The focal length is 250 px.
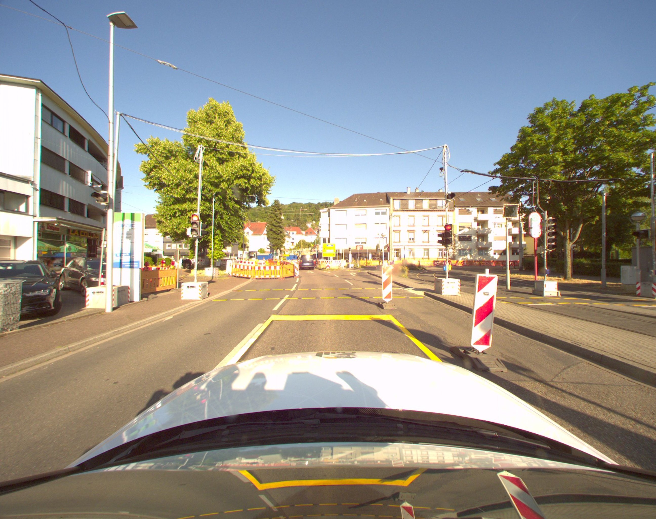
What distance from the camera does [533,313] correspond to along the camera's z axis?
637cm

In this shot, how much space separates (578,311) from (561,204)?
11964 millimetres

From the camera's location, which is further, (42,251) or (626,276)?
(42,251)

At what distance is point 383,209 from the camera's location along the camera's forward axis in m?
51.4

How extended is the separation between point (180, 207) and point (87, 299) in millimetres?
9575

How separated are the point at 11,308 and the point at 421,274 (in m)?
24.1

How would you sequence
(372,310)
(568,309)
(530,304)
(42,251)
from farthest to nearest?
(42,251), (530,304), (568,309), (372,310)

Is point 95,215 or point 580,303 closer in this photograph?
point 580,303

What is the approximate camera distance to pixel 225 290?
12.5 metres

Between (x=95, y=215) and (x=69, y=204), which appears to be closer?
(x=69, y=204)

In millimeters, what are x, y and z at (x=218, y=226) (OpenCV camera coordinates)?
(-9301, -2483, 19952)

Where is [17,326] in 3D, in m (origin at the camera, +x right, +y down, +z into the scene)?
(-6.38, 1.36, 4.97)

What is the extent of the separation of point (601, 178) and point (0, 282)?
2450 cm

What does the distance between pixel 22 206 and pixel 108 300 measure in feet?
48.1

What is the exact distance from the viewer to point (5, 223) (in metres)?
13.5

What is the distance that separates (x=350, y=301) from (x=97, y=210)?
88.6 ft

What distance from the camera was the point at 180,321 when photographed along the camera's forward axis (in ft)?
20.6

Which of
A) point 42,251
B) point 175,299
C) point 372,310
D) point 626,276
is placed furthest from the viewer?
point 42,251

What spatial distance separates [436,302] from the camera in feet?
27.9

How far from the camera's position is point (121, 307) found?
7.30 m

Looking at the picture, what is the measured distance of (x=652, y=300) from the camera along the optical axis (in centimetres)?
946

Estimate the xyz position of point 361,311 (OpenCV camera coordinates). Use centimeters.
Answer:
(83, 151, 708)

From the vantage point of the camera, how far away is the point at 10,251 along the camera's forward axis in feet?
47.5
